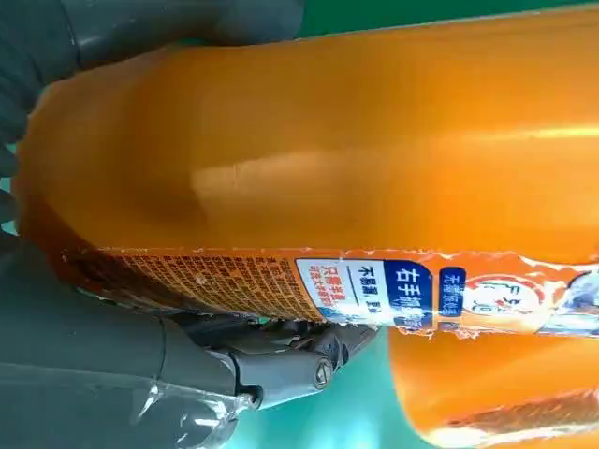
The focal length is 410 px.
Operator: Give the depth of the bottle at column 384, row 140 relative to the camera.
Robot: 2.8 in
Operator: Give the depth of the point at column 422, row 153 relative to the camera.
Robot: 2.7 in
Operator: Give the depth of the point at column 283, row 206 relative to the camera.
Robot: 3.1 in
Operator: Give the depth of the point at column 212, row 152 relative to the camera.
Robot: 3.2 in
